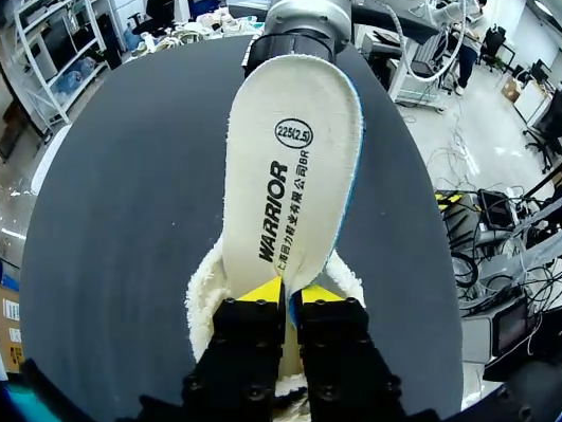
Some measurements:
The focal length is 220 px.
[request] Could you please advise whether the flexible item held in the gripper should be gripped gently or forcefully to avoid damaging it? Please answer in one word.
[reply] Gently
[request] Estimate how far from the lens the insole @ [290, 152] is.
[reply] I'd estimate 85 mm.
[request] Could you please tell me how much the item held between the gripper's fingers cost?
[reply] I'm afraid the photo doesn't show what it cost, so I can't tell.
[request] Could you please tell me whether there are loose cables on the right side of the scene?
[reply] Yes, there are.
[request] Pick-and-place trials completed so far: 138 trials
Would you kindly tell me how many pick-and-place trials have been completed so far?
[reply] So far, 138 trials have been completed.
